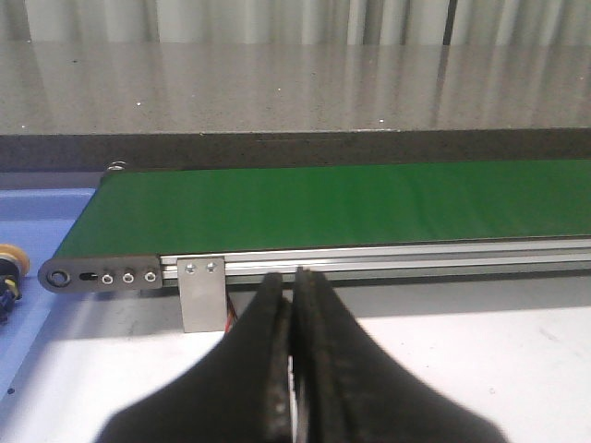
Q1. Work out whether the button or the blue tray is the more distant one.
A1. My answer is the blue tray.

Q2. Does the rail bracket have a width larger than 5 centimeters? True or false?
A2. false

Q3. Out of the rail bracket and the green belt, which one is the farther away?
A3. Farther: the green belt

